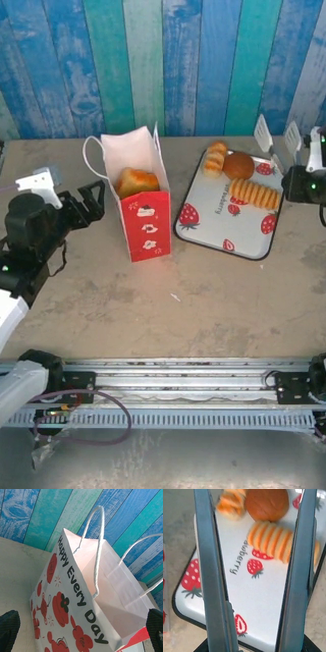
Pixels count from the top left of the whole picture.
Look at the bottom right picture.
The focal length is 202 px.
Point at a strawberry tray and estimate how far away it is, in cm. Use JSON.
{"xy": [261, 607], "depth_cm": 39.1}
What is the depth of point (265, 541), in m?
0.386
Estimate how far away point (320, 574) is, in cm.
38.7
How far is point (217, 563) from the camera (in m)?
0.086
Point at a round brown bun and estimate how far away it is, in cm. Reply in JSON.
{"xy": [266, 500], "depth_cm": 40.0}
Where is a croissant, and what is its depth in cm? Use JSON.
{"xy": [233, 489], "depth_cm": 42.4}
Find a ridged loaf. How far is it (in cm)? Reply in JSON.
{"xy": [271, 540], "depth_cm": 38.1}
